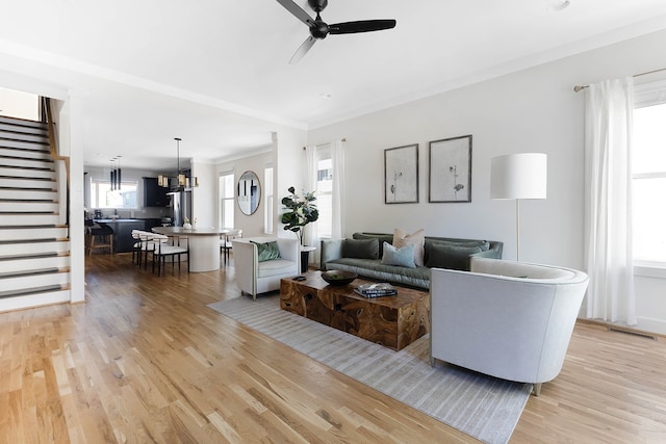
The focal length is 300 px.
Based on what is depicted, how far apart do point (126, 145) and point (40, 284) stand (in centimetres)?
443

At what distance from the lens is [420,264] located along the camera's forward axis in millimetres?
4020

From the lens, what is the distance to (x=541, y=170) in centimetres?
265

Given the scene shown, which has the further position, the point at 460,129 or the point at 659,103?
the point at 460,129

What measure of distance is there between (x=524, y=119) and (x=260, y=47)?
3148 millimetres

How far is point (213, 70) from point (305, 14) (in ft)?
6.37

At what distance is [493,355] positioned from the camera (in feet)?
6.58

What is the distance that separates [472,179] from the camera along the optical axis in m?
4.04

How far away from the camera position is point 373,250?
451cm

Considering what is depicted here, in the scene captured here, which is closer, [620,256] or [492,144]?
[620,256]

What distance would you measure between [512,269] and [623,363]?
1.11 meters

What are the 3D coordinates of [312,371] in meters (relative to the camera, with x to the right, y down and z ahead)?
(-0.15, 1.12, 2.27)

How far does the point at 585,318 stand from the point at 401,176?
2.84m

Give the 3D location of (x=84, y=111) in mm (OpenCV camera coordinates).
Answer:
(-4094, -1820, 5020)

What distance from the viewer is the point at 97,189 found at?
10.3m

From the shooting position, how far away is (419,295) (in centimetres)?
293

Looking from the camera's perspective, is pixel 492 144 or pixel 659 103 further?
pixel 492 144

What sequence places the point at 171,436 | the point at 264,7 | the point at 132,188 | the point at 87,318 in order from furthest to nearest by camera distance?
1. the point at 132,188
2. the point at 87,318
3. the point at 264,7
4. the point at 171,436

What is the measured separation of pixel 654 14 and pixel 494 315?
10.7 ft

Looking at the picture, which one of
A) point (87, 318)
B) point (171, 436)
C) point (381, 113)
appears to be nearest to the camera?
point (171, 436)

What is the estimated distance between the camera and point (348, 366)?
2340 millimetres

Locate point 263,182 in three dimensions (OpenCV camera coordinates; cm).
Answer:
(-179, -102, 786)

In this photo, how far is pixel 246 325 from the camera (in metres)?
3.16
